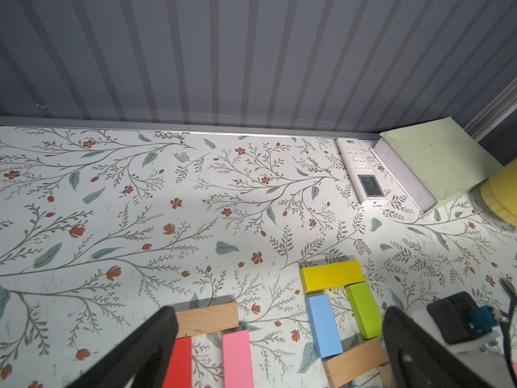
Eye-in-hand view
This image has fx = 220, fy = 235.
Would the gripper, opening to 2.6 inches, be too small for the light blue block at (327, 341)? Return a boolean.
false
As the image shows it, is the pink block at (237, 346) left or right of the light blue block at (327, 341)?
left
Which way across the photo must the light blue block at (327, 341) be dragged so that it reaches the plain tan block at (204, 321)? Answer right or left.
left
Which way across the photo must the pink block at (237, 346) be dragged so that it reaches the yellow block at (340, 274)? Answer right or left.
right
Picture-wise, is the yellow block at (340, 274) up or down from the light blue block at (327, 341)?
up
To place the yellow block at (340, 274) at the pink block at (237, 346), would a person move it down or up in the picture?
down
